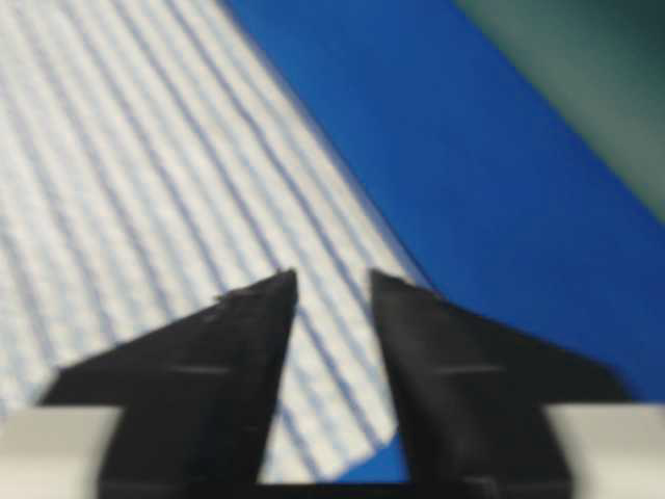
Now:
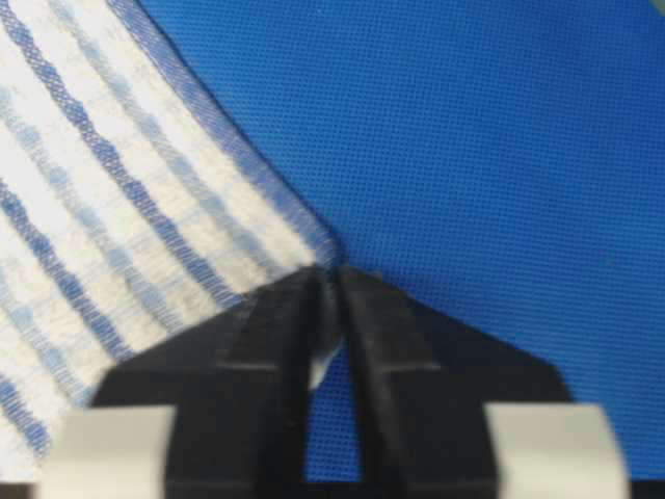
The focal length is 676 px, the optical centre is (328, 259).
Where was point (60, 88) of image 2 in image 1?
[323, 230]
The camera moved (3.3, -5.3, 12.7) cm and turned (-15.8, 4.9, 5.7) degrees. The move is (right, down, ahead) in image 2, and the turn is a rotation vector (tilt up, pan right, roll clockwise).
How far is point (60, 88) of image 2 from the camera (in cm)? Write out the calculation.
Match in image 1: (323, 230)
Lens distortion: small
With the camera's turn undone = (323, 230) rotated by (15.8, -4.9, -5.7) degrees = (250, 39)
Disparity in x = 250 - 60 = 190 px
Pixels from centre = 250 - 328 = -78 px
Depth = (focal length * move right - pixels from centre * move ahead) / disparity = (676 * 3.3 - (-78) * 12.7) / 190 = (2230.8 - (-990.6)) / 190 = 3221.4 / 190 = 17.0 cm
